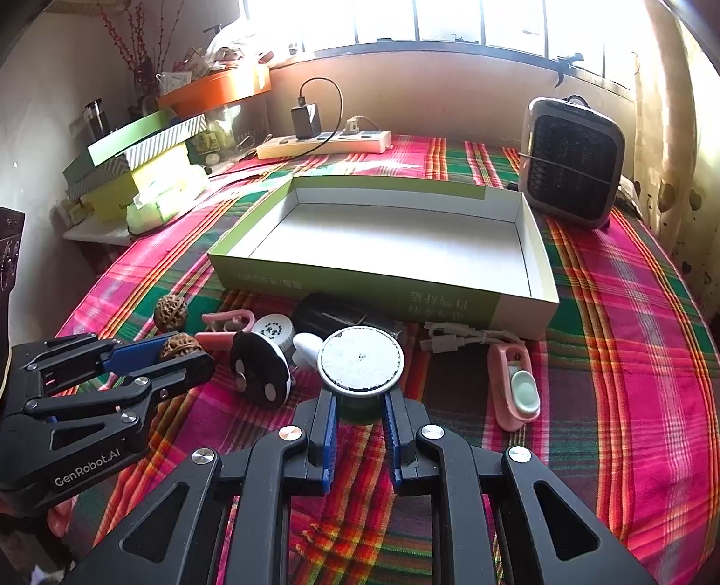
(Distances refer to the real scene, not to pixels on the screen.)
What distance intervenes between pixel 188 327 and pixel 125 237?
0.335 m

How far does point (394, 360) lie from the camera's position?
0.108 metres

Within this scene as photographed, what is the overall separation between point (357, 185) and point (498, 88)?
1.466ft

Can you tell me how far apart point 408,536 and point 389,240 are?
21.5cm

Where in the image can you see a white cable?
[457, 340]

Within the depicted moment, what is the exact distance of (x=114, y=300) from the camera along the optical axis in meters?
0.235

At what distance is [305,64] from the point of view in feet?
1.696

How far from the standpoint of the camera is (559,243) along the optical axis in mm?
227

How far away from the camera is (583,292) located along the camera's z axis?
0.180 metres

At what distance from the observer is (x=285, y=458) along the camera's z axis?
0.067 meters

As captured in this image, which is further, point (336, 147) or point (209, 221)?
point (336, 147)

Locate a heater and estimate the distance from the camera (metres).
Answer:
(571,163), 0.208 metres

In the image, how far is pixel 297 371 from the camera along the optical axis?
0.524ft

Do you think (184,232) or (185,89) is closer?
(184,232)

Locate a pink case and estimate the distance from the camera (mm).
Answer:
[515,384], 118 mm

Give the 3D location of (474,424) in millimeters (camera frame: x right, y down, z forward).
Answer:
(58, 67, 127)

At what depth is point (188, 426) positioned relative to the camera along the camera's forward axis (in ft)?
0.445

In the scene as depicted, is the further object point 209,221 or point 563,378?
point 209,221

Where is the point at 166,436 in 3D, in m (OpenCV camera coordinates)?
(-0.119, 0.087, 0.130)

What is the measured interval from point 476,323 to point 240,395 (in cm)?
14.7
